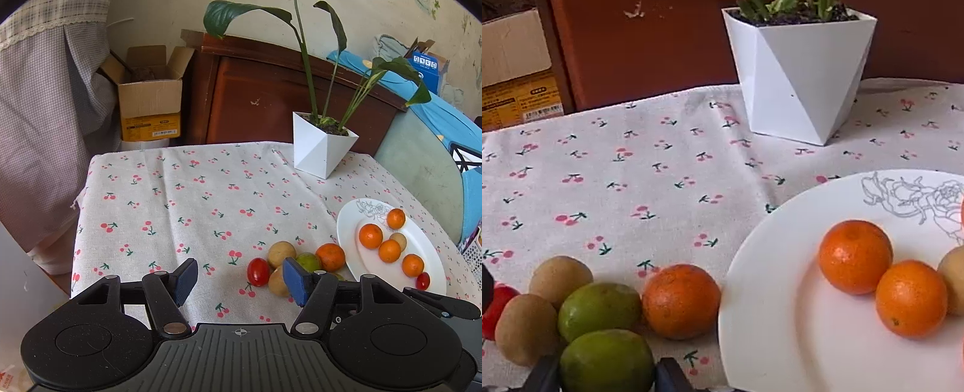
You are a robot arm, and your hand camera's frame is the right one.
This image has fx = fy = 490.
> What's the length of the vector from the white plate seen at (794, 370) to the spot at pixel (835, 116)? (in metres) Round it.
0.20 m
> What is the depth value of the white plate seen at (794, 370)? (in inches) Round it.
6 in
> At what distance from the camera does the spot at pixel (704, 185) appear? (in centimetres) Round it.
28 cm
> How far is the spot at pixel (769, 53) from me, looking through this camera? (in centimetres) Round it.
29 cm
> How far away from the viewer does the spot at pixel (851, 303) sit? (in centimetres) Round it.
19 cm
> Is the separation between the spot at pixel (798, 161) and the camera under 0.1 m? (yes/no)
no
